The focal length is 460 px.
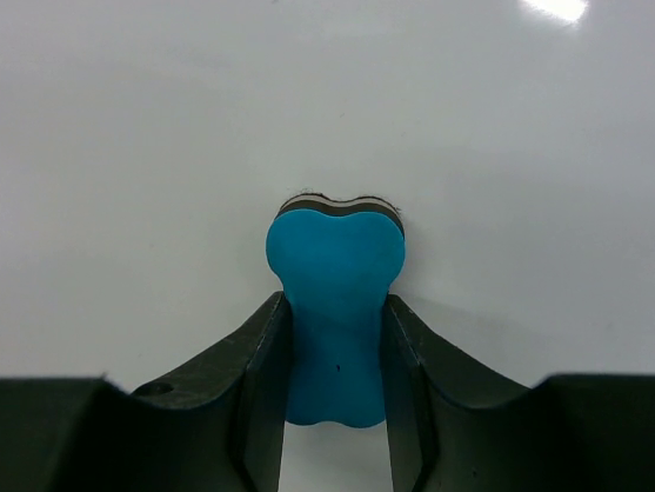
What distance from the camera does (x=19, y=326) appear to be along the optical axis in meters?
0.17

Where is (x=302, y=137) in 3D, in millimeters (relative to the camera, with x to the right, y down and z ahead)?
(-7, -33, 139)

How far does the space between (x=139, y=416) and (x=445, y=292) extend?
118mm

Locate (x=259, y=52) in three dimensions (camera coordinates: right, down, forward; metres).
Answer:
(-0.020, -0.056, 0.133)

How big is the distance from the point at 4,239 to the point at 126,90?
0.07m

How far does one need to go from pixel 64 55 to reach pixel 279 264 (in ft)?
0.31

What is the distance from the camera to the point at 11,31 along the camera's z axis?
0.14 m

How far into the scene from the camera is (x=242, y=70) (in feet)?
0.44

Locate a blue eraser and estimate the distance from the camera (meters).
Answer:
(336,253), 0.121 meters

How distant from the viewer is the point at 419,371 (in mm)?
82

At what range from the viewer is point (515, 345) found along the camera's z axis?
0.15 meters

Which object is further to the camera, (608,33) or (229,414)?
(608,33)

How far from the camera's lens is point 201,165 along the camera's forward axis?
0.14 meters

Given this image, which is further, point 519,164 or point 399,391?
point 519,164

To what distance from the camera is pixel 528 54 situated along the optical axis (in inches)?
4.89

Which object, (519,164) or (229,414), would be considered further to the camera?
(519,164)

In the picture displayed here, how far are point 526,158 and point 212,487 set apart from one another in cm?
11.7

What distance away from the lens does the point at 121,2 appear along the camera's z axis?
134mm
